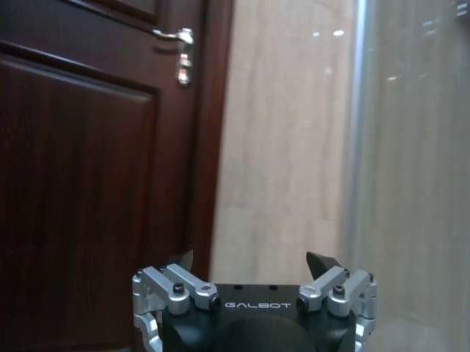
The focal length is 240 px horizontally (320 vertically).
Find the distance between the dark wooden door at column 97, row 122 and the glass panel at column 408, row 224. 123 centimetres.
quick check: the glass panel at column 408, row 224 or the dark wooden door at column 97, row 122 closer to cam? The dark wooden door.
